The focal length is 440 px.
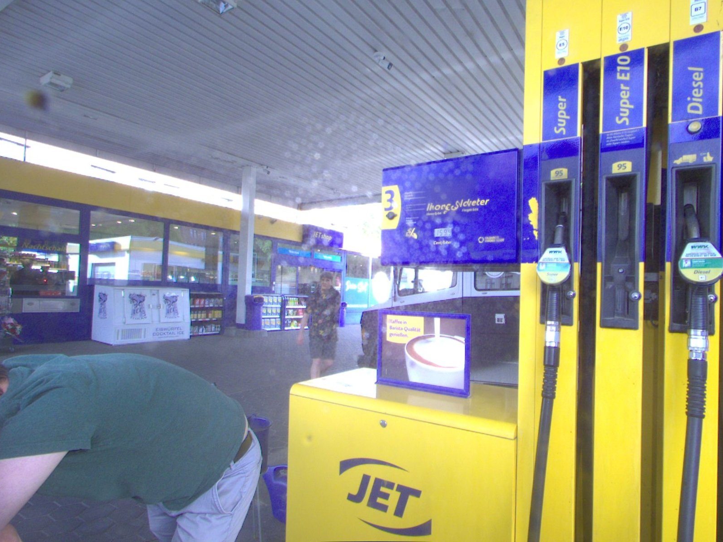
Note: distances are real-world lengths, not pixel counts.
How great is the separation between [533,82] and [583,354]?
14.1ft

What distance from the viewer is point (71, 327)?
31.8 ft

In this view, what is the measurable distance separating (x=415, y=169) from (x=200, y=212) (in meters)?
11.7

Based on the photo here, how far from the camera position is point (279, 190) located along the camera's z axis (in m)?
15.6

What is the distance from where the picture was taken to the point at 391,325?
20.4 ft

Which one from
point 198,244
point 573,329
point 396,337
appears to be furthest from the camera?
point 198,244

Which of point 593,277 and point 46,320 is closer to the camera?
point 593,277

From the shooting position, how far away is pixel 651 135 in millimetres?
1134

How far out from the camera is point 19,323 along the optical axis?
8.17m

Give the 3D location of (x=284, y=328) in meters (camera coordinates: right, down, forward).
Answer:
(-2.43, 1.77, 14.16)

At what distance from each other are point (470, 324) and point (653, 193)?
435cm

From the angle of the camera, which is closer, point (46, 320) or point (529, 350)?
point (529, 350)

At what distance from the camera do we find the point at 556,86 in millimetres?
1154

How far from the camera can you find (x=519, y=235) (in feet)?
4.63

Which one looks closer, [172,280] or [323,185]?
[172,280]

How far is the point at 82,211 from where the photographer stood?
978 centimetres

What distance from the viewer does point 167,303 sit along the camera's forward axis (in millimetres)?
10475

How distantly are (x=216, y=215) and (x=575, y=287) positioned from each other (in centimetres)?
1238

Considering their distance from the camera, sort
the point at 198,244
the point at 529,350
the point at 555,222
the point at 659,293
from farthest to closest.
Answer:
the point at 198,244, the point at 529,350, the point at 555,222, the point at 659,293

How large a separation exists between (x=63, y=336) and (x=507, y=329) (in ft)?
30.1

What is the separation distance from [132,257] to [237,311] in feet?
18.2

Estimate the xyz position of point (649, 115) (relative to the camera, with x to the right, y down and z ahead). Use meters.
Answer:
(0.80, -0.41, 1.21)

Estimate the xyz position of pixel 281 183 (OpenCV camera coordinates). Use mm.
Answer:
(-2563, -2725, 14462)
